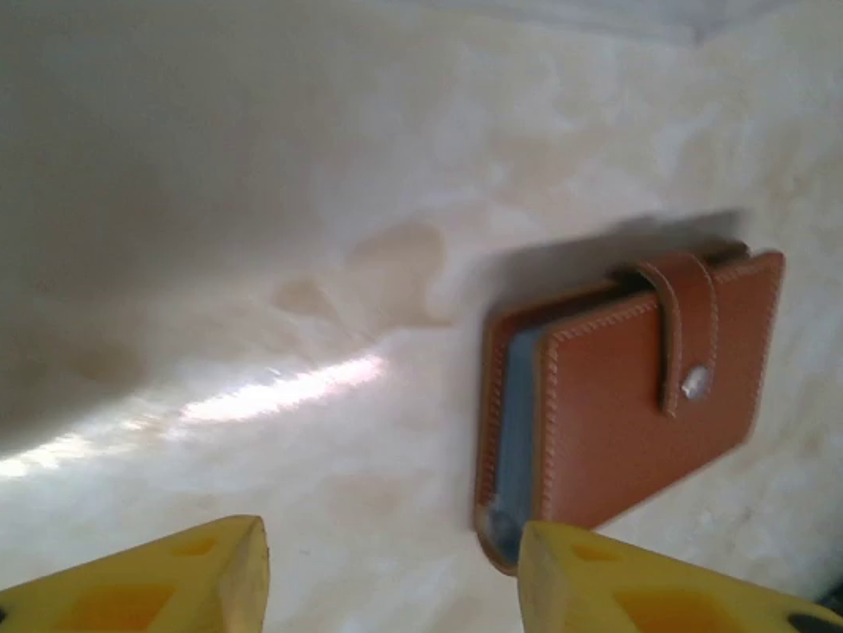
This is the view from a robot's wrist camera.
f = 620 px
To approach the small metal snap @ (696, 385) from its side facing toward the gripper, should you come in from the left or right, in the camera's view?

left

As seen from the camera, a string stretched from the small metal snap @ (696, 385) to the gripper would run in which direction, right or left?

left

